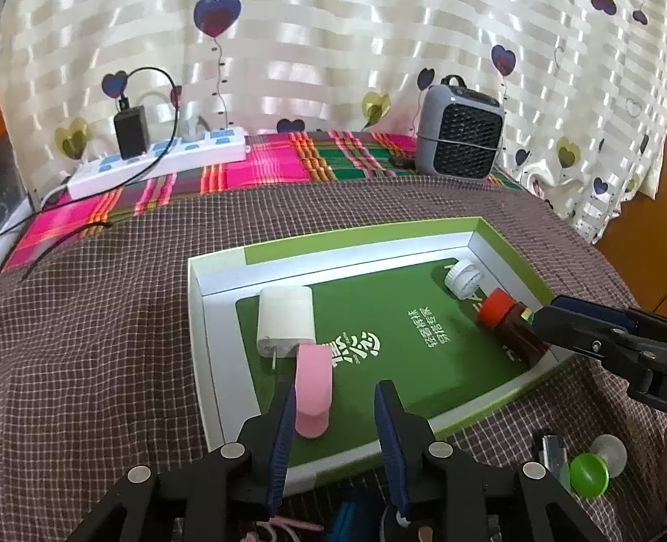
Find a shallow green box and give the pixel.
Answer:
(211, 370)

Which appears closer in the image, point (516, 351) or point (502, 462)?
point (502, 462)

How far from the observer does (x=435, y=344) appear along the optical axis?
0.634 feet

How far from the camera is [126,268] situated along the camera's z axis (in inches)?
8.65

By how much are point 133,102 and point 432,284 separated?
48.0cm

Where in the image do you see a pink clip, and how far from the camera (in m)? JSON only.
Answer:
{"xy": [277, 539], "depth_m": 0.095}

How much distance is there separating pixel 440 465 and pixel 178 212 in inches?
11.09

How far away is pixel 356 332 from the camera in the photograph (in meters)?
0.20

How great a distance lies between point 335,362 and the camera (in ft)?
0.58

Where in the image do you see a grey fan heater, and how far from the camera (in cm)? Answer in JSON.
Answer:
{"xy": [458, 133], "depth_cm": 34.1}

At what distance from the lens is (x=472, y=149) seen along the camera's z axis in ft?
1.17

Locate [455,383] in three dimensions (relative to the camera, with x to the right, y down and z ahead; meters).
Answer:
(0.075, 0.067, 0.173)

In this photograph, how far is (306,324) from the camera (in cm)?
17.3

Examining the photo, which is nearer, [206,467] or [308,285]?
[206,467]

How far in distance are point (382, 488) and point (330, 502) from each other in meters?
0.03

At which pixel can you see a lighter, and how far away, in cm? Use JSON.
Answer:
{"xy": [551, 452], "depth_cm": 13.2}

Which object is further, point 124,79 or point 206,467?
point 124,79

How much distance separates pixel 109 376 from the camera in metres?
0.15

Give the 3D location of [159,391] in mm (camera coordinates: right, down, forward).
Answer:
(-100, 66, 150)

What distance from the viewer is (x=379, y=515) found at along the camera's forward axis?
0.11 metres

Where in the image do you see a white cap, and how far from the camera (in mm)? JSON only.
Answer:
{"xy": [463, 279], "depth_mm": 213}

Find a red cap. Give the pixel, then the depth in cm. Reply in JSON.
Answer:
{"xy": [496, 307], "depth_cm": 18.8}

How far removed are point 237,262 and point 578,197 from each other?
0.82 metres
